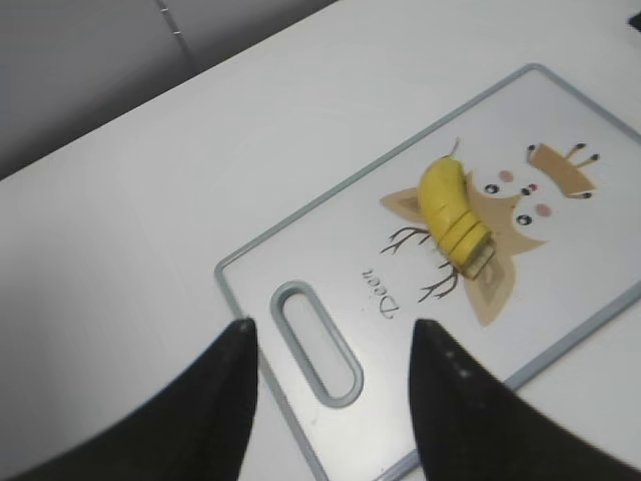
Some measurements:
**Question:** If we only count the gripper's forward direction, how far is the banana at 464,239 from the fingertips? Use cm. Return JSON.
**Answer:** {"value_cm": 24.2}

**Question:** Work out how far left or right the banana at 464,239 is from the claw. Use cm. Return JSON. Count right as positive.
**Answer:** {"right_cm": 10.1}

